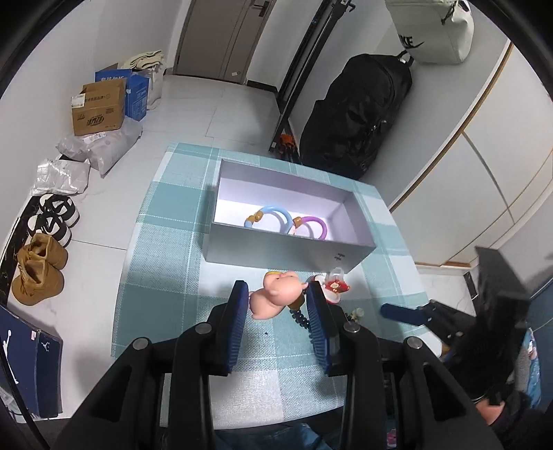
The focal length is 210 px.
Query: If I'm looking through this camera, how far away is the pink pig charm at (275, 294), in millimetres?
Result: ~111mm
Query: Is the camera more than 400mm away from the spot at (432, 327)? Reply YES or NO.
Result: NO
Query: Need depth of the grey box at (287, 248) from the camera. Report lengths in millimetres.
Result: ~206mm
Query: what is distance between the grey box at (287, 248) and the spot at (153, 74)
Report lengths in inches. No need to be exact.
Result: ~57in
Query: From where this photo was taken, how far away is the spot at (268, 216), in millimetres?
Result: ~283mm
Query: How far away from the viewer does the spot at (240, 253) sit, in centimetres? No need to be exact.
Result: ~21cm
